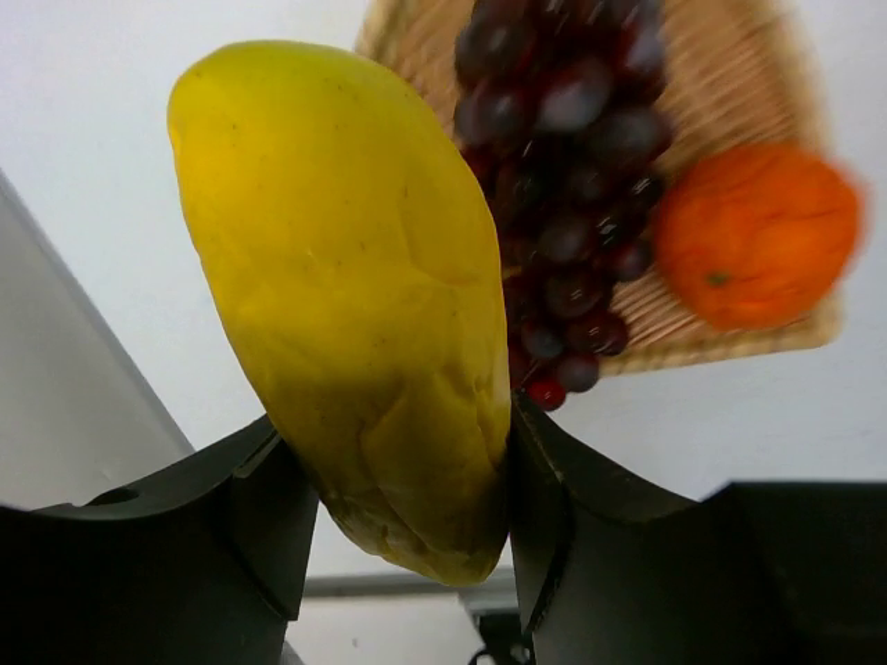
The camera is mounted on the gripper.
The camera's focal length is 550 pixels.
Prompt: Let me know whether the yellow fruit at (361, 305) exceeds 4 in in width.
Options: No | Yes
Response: No

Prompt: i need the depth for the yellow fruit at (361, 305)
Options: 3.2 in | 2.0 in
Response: 3.2 in

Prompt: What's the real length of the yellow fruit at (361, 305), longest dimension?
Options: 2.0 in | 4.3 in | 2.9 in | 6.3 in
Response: 4.3 in

